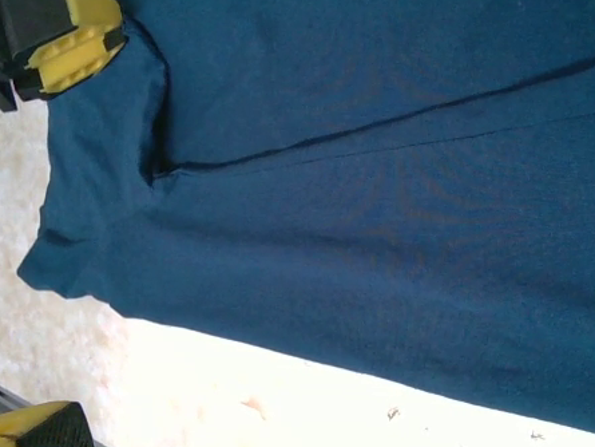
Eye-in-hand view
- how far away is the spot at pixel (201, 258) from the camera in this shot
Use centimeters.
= 35.6
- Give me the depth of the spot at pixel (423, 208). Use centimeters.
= 23.7
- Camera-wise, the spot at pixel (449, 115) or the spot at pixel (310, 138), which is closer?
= spot at pixel (449, 115)
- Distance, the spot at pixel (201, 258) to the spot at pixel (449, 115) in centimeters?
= 19.7
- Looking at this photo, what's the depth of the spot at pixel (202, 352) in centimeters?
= 37.0
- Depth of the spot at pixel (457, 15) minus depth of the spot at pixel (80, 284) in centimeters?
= -25.2
